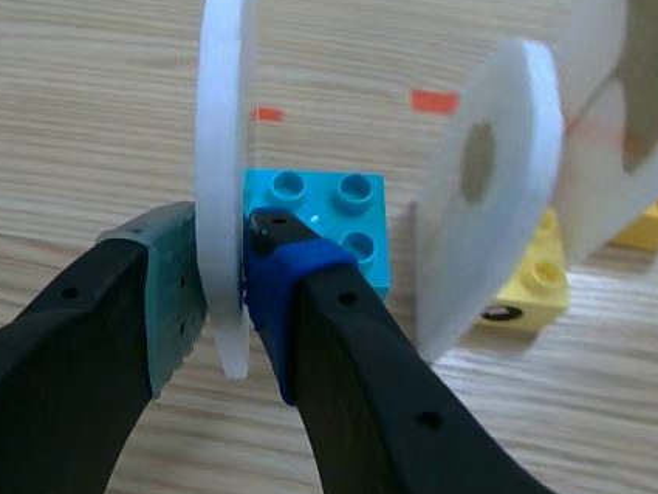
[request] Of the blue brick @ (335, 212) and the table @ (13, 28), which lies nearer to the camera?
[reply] the blue brick
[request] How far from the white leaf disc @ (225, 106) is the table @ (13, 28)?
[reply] approximately 17.9 centimetres
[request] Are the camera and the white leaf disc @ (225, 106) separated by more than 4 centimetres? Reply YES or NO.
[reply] YES
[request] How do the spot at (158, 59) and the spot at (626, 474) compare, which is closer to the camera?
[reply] the spot at (626, 474)
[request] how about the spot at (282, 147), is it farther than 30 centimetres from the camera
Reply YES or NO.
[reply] NO
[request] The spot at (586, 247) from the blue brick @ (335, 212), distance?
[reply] approximately 7.9 centimetres
